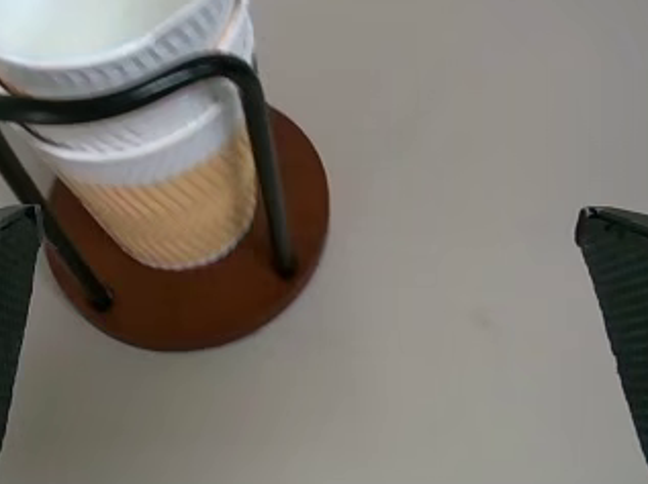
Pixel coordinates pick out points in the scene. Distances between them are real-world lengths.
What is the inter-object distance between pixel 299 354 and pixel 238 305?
2.7 centimetres

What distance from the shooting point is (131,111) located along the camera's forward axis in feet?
0.59

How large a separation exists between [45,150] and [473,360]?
0.15 meters

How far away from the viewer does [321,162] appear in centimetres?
30.0

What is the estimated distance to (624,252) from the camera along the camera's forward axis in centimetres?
10.0

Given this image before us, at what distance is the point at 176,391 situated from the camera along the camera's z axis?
27.3 centimetres

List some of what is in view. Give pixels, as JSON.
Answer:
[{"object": "wire cup holder", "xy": [180, 262]}]

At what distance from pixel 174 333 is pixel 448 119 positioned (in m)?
0.13

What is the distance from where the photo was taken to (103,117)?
0.580 feet

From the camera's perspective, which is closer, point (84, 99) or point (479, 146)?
point (84, 99)

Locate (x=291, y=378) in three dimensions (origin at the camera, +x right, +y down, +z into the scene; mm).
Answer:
(-12, 46, 276)

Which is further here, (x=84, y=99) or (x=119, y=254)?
(x=119, y=254)

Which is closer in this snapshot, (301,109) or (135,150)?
(135,150)

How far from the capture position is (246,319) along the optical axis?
0.27m

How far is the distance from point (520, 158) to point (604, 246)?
209 mm

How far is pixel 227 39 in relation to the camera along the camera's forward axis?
19.1cm

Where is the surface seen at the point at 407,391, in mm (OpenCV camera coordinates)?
(26, 48, 272)

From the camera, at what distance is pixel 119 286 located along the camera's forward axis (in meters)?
0.28
